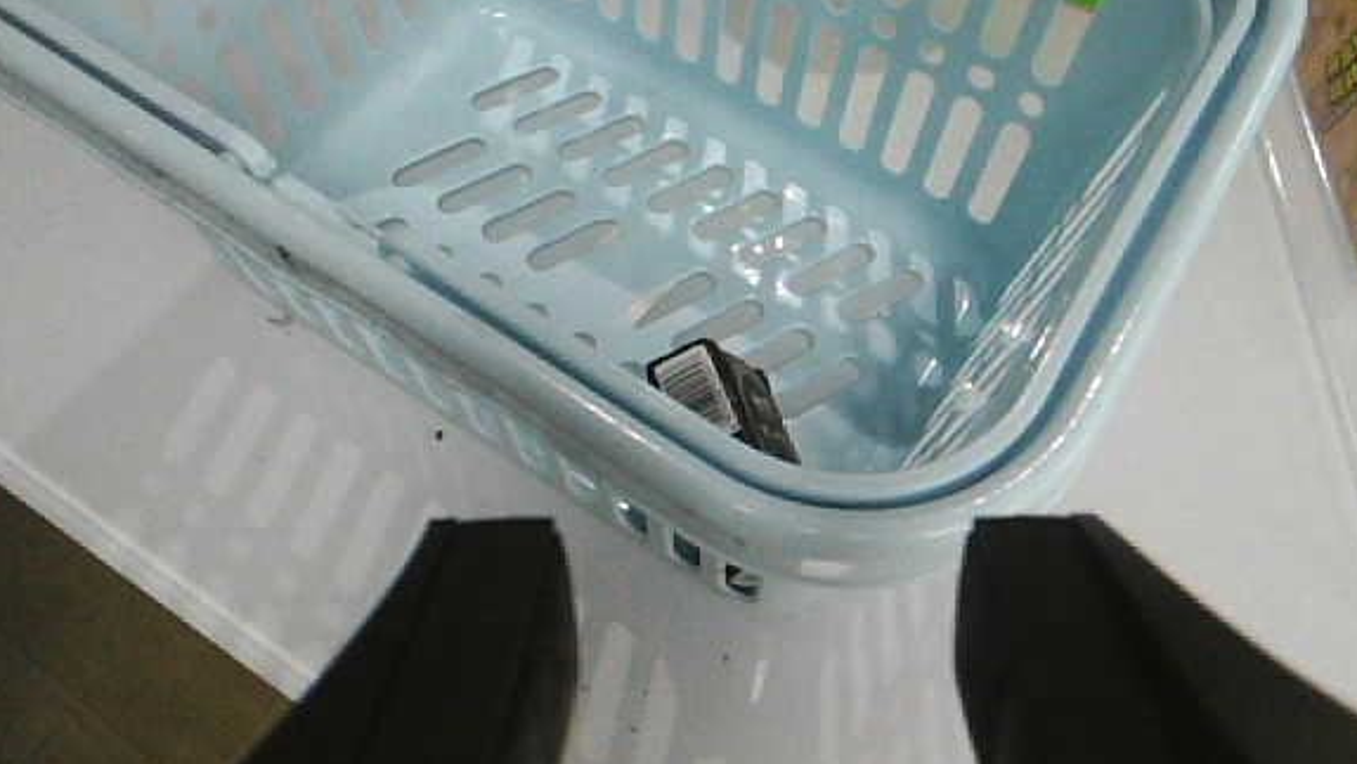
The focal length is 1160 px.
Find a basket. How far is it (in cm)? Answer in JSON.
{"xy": [864, 69], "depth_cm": 42.1}
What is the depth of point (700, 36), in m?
0.456
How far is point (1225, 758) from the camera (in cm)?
7.5
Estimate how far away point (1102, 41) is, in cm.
35.2
